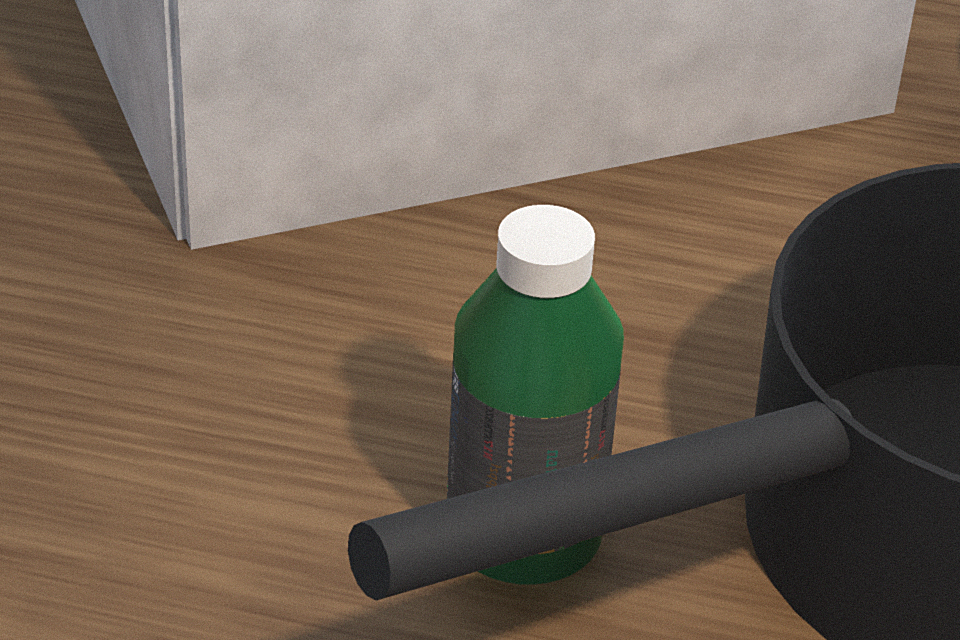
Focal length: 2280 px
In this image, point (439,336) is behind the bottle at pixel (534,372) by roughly 15.5 cm.
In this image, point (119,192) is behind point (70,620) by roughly 17.5 cm.
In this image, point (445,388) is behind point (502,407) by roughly 12.3 cm.
